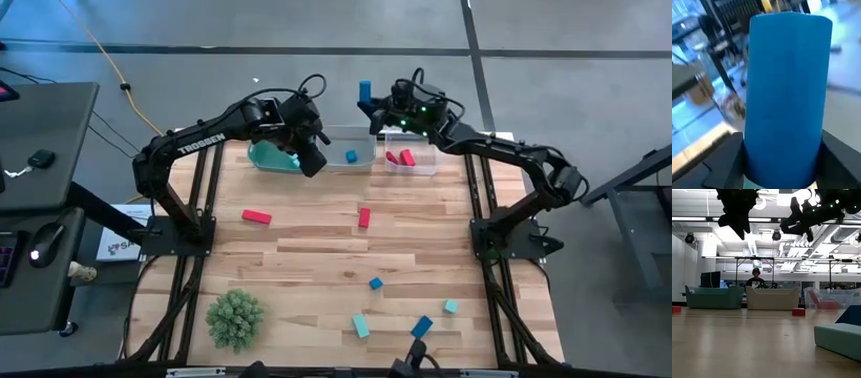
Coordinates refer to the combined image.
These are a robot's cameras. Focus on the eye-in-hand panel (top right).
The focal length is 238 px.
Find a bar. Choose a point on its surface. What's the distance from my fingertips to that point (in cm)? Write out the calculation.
Where the fingertips would meet: pixel (777, 140), depth ≈ 10.9 cm
Bar: pixel (788, 77), depth ≈ 8.0 cm
Ahead = object depth − fingertip depth = 8.0 − 10.9 = -2.9 cm
Right of the fingertips ≈ 0.1 cm
Down from the fingertips ≈ -2.6 cm
Straight-line distance = √(ahead² + right² + down²) = √((-2.9)² + 0.1² + (-2.6)²) = 3.9 cm
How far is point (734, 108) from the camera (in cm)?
262.7
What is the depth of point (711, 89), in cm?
311.6
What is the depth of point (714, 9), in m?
2.24
